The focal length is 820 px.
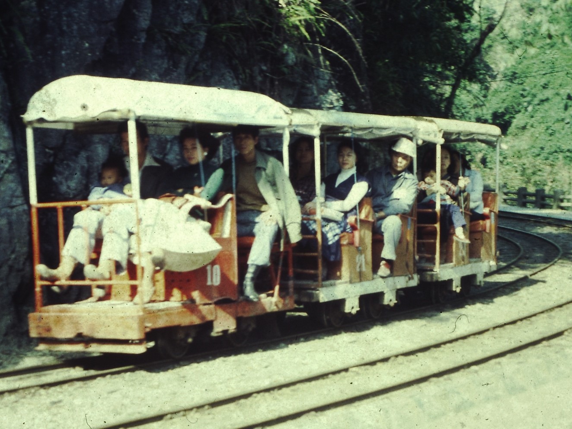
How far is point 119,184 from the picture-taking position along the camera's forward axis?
8.13 metres

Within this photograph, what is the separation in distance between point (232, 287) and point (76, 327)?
1596 mm

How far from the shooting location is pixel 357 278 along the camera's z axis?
9.73 metres

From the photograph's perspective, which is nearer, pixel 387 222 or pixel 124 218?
pixel 124 218

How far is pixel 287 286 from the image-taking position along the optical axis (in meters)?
9.13

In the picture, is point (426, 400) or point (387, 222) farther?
point (387, 222)

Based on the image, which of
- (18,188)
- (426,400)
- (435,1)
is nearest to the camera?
(426,400)

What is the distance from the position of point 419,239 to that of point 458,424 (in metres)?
5.46

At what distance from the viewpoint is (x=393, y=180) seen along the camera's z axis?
1037 cm

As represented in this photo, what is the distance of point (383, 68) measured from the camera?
16.7m

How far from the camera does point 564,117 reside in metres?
34.4

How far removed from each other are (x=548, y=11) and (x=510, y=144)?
623 cm

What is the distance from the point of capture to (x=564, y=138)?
3409 centimetres

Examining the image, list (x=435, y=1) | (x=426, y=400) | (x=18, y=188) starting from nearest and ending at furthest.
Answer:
(x=426, y=400), (x=18, y=188), (x=435, y=1)

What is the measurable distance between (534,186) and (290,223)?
27.8m

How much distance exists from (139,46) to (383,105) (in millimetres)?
7284

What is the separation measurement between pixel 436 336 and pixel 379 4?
8.81 m

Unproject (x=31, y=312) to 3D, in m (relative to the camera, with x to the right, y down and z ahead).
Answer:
(-2.61, 1.01, 8.43)

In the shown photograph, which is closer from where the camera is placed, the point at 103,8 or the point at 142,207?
the point at 142,207

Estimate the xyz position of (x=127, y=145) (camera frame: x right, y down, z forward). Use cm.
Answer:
(-149, -65, 777)

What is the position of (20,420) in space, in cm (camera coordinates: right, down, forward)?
(-198, 154, 615)

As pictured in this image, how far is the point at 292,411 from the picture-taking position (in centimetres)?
631

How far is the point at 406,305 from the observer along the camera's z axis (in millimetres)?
11975
